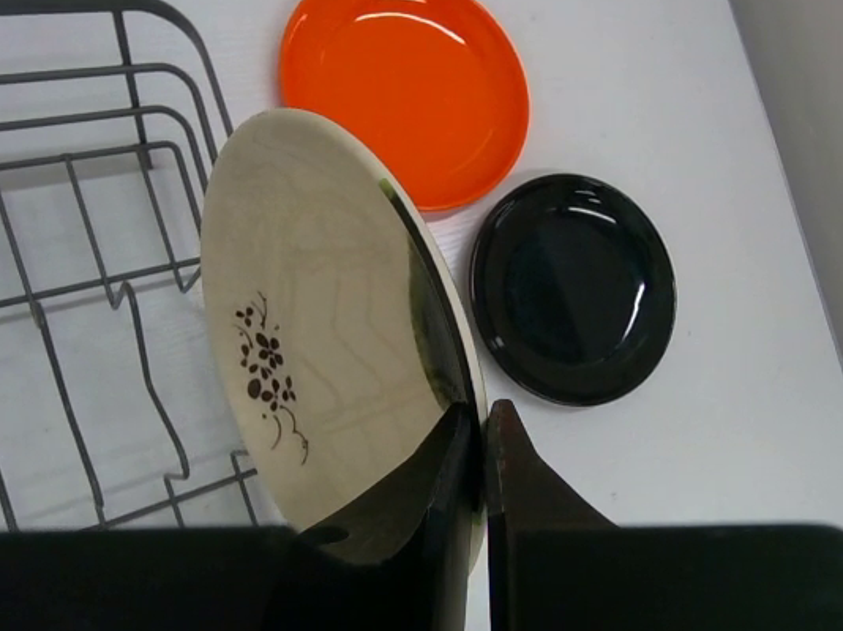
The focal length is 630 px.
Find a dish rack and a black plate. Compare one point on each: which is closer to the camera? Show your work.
Dish rack: pixel (44, 491), depth ≈ 28.9 cm
Black plate: pixel (573, 294), depth ≈ 41.1 cm
Depths: 28.9 < 41.1
Closer to the camera: dish rack
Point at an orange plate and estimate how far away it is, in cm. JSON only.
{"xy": [392, 52], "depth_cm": 37.8}
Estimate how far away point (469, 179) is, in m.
0.386
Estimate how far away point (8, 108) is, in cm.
29.9
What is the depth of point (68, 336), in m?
0.299
